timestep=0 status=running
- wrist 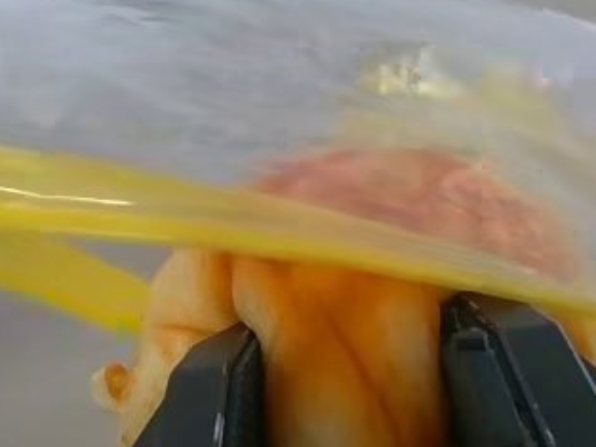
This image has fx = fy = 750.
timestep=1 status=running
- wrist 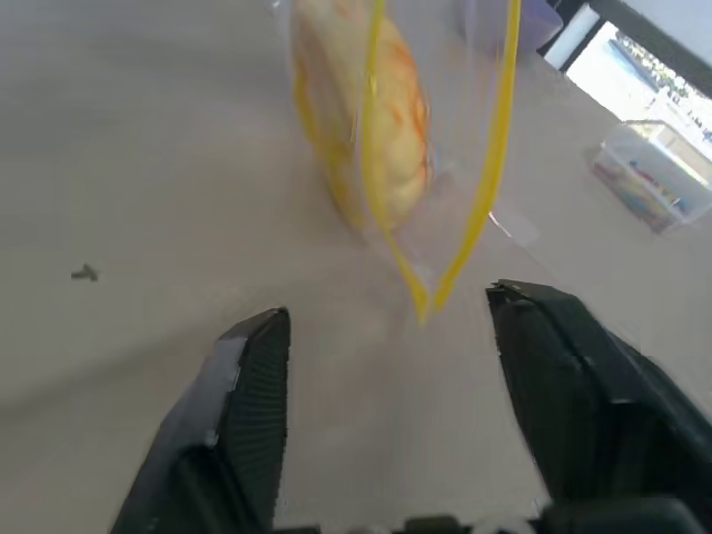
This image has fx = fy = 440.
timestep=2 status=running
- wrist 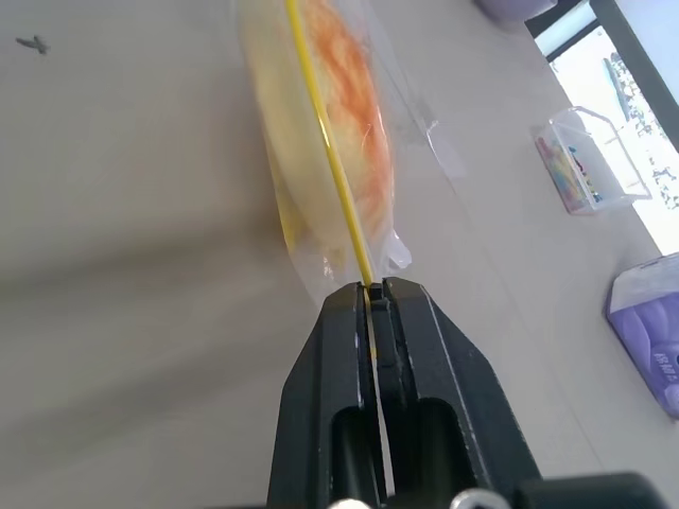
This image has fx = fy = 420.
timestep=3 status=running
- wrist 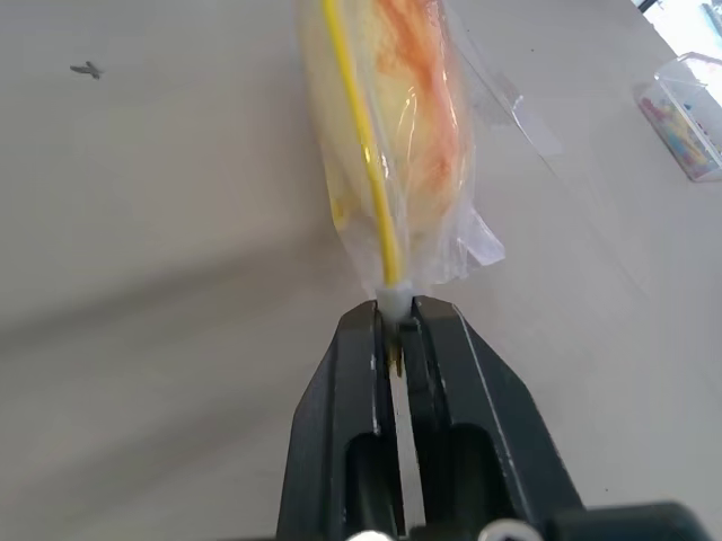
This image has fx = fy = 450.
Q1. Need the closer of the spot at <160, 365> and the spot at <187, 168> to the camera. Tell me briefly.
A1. The spot at <160, 365> is the nearer one.

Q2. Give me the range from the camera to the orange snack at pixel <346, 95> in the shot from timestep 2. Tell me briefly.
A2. 11.3cm or so.

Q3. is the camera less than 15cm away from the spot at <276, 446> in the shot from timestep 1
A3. yes

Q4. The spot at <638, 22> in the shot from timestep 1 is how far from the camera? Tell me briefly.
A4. Its depth is about 65.2cm.

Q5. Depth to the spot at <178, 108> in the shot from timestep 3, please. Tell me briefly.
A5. It's 14.7cm away.

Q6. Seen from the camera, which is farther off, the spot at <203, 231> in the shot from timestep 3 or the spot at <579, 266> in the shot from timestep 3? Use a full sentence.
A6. The farther one is the spot at <579, 266> in the shot from timestep 3.

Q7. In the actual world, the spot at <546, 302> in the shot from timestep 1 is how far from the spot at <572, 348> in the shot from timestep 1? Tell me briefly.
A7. About 1.3cm.

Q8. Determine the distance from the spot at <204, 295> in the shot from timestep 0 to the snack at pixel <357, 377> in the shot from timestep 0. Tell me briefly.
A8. ~2.6cm

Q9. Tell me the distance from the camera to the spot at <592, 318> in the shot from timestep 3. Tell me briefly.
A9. Roughly 21.8cm.

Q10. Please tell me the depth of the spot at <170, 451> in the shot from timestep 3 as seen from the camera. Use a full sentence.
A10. The camera is 10.5cm from the spot at <170, 451> in the shot from timestep 3.

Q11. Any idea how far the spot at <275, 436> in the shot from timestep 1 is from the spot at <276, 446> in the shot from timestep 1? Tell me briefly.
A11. Looks like 0.2cm.

